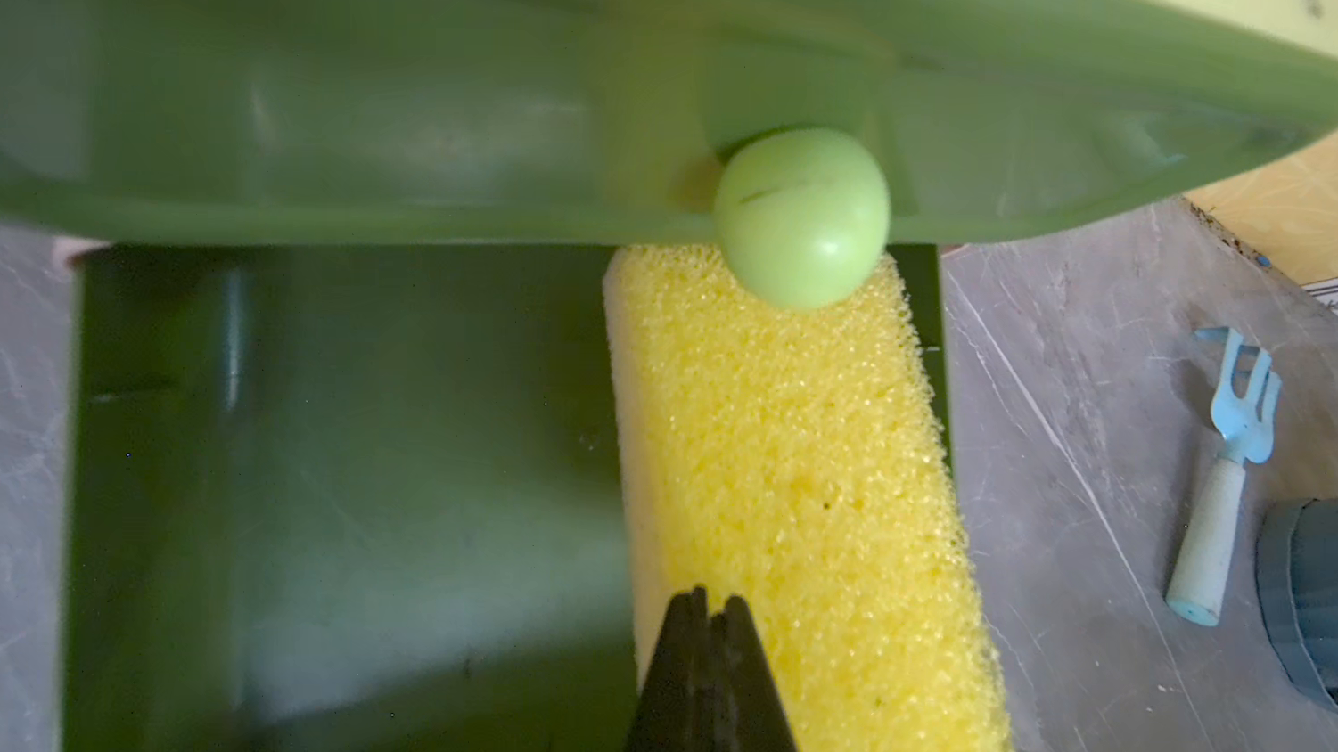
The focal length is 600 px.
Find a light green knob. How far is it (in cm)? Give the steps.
Pixel: (802, 192)
Edges: (786, 132), (821, 306)
Apparent size = sqrt((821 - 786)^2 + (306 - 132)^2) = 177 px
Actual size: about 2.1 cm
Distance from the camera = focal length * actual size / apparent size = 600 * 2.1 / 177 = 7.1 cm
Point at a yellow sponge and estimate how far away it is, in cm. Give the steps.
Pixel: (784, 475)
Edges: (633, 580), (959, 518)
Apparent size = sqrt((959 - 633)^2 + (580 - 518)^2) = 332 px
Actual size: about 6.0 cm
Distance from the camera = focal length * actual size / apparent size = 600 * 6.0 / 332 = 10.8 cm
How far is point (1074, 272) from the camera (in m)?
0.42
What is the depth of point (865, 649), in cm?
9.8
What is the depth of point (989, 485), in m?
0.34
